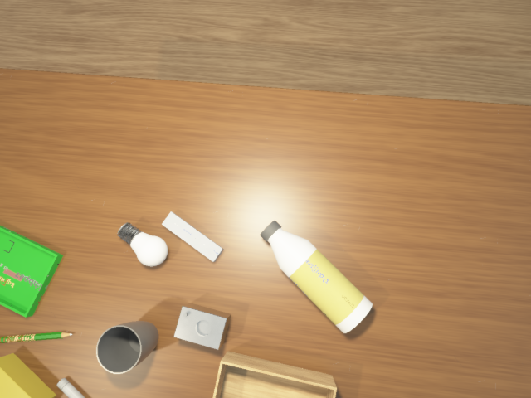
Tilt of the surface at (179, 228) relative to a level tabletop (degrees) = 0
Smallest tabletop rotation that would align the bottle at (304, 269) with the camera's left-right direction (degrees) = 45
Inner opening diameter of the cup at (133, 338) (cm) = 5
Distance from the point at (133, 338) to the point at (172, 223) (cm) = 17
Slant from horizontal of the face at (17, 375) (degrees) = 90
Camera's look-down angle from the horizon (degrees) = 80
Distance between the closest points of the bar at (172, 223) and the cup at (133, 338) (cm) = 12
